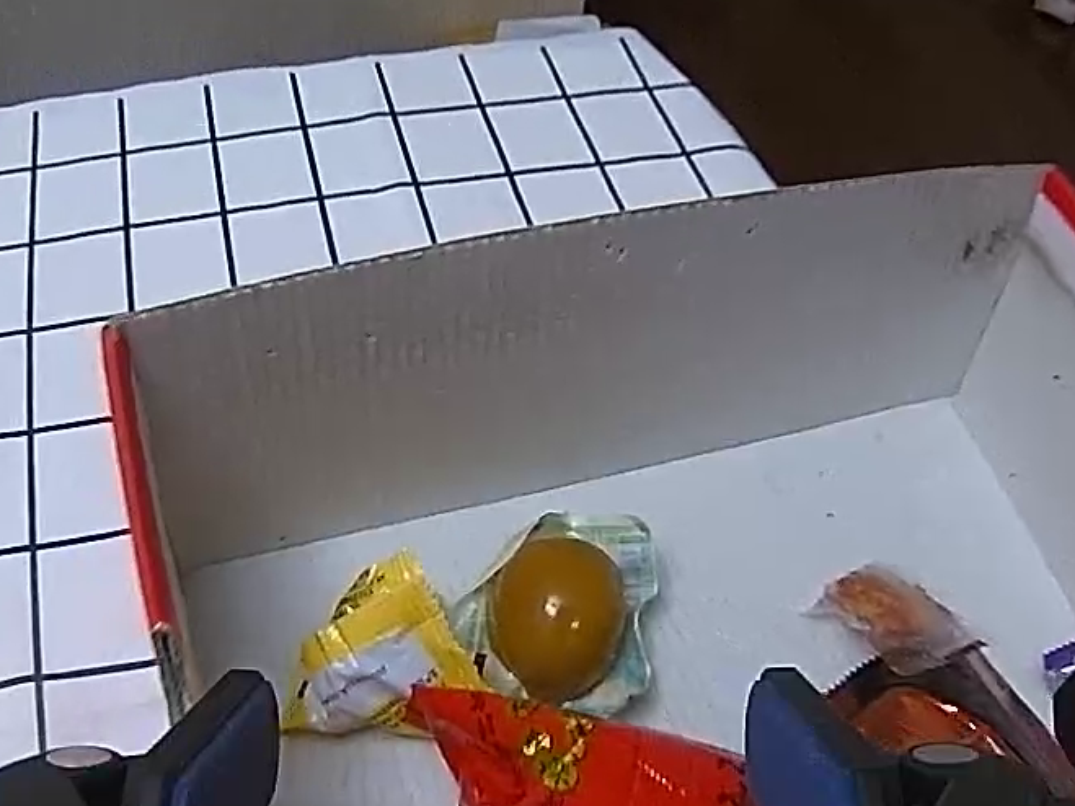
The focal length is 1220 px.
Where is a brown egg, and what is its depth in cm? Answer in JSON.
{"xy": [558, 594], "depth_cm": 31.4}
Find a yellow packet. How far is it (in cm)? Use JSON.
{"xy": [385, 638], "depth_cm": 29.4}
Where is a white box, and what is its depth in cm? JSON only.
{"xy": [930, 372], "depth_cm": 38.8}
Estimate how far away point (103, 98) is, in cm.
48.3
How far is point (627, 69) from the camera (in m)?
0.518
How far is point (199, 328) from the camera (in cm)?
27.6
